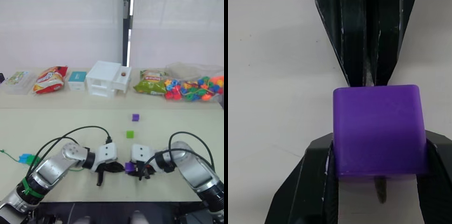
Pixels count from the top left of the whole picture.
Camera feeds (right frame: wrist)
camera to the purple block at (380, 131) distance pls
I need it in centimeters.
Maybe 7.5 centimeters.

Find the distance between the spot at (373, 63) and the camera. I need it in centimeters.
It's about 8.8 centimeters away.

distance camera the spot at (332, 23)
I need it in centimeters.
Looks like 8.2 centimeters.

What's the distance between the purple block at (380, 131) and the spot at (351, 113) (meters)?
approx 0.010 meters

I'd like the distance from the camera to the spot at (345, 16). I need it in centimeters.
That's 8.0 centimeters.

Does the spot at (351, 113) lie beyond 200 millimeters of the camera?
No

